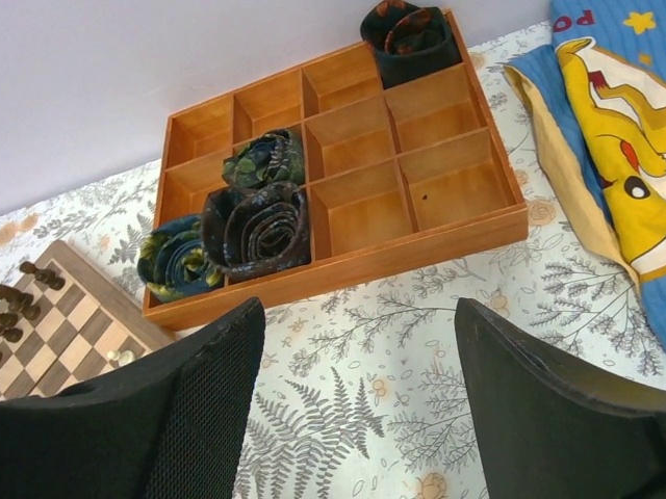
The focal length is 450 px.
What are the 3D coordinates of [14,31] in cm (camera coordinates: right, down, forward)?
(-30.4, -20.9, 45.1)

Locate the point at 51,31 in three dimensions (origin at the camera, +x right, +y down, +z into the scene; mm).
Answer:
(-272, -212, 454)

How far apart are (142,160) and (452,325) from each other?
0.47 meters

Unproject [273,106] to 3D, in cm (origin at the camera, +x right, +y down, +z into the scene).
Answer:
(-7.0, -16.9, 54.0)

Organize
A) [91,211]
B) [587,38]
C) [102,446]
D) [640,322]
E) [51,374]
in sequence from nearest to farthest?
[102,446], [640,322], [587,38], [51,374], [91,211]

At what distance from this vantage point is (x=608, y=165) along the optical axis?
333 millimetres

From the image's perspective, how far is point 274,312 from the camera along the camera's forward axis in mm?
426

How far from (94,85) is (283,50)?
0.695 feet

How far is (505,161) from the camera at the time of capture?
13.86 inches

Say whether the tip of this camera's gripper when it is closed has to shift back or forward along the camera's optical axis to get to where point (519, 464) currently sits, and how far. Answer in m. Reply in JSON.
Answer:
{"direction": "back", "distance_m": 0.063}

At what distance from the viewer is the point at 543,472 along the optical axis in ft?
0.24

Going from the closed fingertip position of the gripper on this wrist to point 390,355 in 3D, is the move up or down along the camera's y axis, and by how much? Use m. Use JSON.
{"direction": "down", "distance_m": 0.066}

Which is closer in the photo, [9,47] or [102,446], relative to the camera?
[102,446]

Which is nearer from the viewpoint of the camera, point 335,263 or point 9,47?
point 335,263

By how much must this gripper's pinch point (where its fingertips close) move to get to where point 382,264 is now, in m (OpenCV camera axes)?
(0.033, -0.007, 0.230)

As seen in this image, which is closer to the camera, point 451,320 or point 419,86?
point 451,320

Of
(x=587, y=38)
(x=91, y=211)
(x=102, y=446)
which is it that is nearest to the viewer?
(x=102, y=446)

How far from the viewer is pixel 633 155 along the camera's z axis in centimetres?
33.1

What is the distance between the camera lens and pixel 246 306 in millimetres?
134

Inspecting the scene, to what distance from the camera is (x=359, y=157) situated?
18.41 inches

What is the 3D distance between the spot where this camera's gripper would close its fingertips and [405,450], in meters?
0.23

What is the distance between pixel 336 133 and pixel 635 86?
0.28 m

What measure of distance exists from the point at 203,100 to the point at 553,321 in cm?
44.7

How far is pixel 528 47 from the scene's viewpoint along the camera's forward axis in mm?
461

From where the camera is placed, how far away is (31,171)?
24.03 inches

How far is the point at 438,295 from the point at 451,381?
0.234 ft

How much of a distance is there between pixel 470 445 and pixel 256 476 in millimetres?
172
